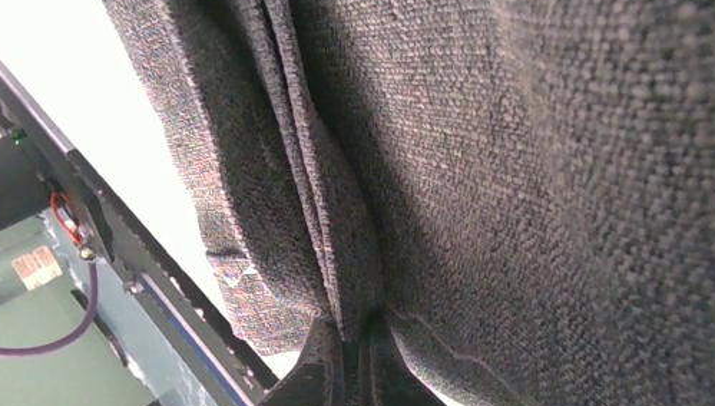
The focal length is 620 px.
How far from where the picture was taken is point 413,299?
0.124 meters

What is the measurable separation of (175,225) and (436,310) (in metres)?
0.203

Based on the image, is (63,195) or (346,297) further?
(63,195)

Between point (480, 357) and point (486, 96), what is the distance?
51 mm

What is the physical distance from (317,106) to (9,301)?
87.1 centimetres

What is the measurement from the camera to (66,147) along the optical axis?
1.448 ft

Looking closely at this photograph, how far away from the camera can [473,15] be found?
0.079 meters

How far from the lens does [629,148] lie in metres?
0.061

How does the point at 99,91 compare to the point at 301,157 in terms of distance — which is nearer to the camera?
the point at 301,157

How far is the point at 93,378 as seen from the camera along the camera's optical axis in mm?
1081

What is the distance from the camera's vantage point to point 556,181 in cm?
7.4

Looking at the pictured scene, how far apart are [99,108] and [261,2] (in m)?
0.216

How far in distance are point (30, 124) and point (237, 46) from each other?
0.416m

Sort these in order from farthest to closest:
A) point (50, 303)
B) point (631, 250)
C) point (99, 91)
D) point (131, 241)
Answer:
point (50, 303), point (131, 241), point (99, 91), point (631, 250)

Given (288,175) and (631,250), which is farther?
(288,175)

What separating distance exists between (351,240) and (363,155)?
1.7 cm

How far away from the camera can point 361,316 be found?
128mm

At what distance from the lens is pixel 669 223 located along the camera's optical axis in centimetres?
6.2

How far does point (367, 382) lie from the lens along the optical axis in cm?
9.9

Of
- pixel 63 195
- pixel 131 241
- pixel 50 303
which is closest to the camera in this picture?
pixel 131 241

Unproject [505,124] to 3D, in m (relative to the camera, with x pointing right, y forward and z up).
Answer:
(0.019, 0.081, 0.010)

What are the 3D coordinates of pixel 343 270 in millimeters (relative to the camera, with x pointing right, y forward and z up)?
(-3, 123, -14)

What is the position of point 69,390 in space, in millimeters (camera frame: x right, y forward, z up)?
(-518, 1084, -337)
